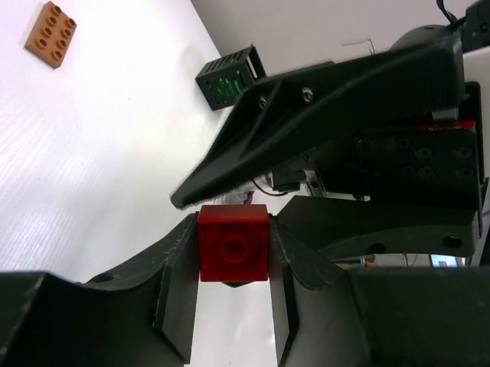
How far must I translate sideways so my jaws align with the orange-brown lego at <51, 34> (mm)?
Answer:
Left 194 mm
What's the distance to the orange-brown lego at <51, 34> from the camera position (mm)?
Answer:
307 mm
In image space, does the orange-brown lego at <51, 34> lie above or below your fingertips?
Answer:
Above
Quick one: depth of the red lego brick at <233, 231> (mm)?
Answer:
132 mm
